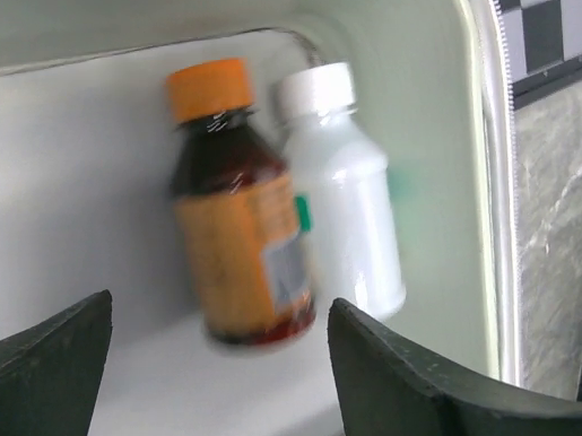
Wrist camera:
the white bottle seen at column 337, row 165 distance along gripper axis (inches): 1.8
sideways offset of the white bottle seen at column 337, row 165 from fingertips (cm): right: 4.2
